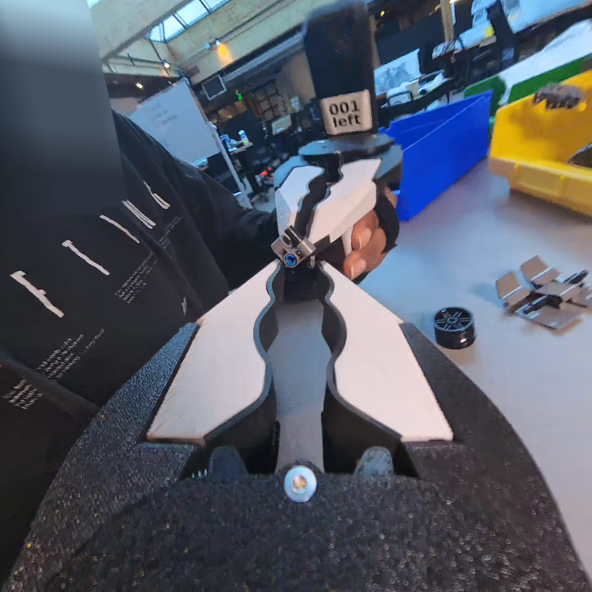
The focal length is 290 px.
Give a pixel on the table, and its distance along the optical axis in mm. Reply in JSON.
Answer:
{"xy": [522, 417], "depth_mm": 173}

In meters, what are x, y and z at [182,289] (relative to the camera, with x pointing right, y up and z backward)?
(-0.106, 0.006, -0.280)

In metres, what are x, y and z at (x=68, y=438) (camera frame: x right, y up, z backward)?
(-0.129, -0.081, -0.173)

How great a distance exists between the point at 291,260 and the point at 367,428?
0.303 ft

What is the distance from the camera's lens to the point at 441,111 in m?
0.57

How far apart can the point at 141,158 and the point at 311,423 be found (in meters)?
0.31

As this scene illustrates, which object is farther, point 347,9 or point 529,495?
point 347,9

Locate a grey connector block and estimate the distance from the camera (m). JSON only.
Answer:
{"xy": [292, 246], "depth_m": 0.142}

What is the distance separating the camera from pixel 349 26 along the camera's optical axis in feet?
0.62

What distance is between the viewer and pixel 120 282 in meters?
0.23

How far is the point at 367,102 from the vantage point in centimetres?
22.3

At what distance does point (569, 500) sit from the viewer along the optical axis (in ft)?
0.45

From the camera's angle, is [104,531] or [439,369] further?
[439,369]

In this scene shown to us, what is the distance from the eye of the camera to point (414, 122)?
614mm

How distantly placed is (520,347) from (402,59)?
2.90 metres

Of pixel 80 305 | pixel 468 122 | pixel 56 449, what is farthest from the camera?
pixel 468 122

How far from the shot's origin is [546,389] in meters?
0.18

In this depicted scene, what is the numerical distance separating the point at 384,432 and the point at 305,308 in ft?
1.00

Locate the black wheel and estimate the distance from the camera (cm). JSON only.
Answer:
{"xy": [453, 326], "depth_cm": 22.8}

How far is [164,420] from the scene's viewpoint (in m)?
0.07
